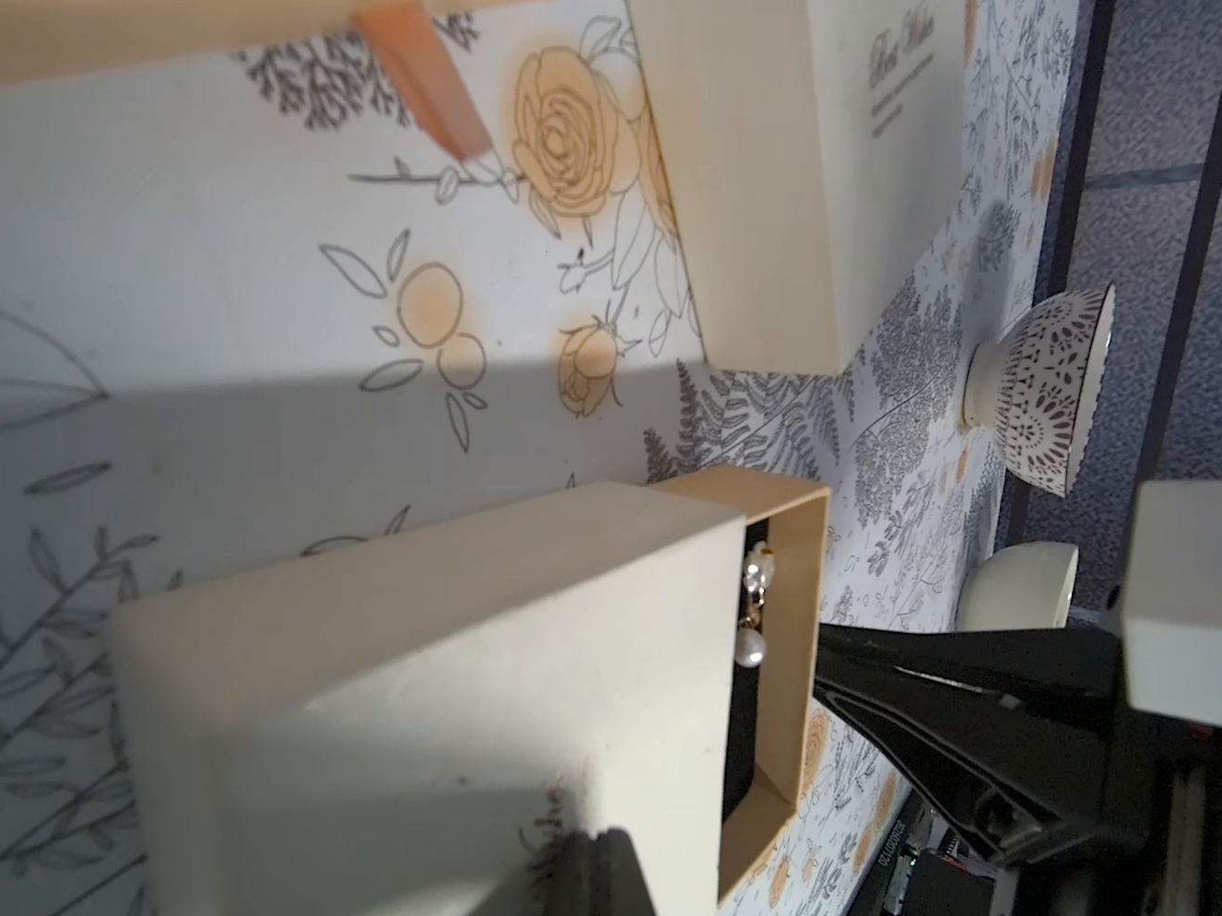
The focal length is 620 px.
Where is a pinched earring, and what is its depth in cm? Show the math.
Pixel: (758, 565)
Opposite edges: (748, 667), (761, 543)
Size in the image = √((761 − 748)² + (667 − 543)²) = 125 px
Actual size ≈ 3.0 cm
Distance = focal length × actual size / size in the image = 620 × 3.0 / 125 = 14.9 cm
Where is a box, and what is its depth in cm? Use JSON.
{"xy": [802, 58], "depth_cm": 10.8}
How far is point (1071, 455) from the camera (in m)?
0.342
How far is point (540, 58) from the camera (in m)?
0.107
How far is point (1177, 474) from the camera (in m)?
0.523
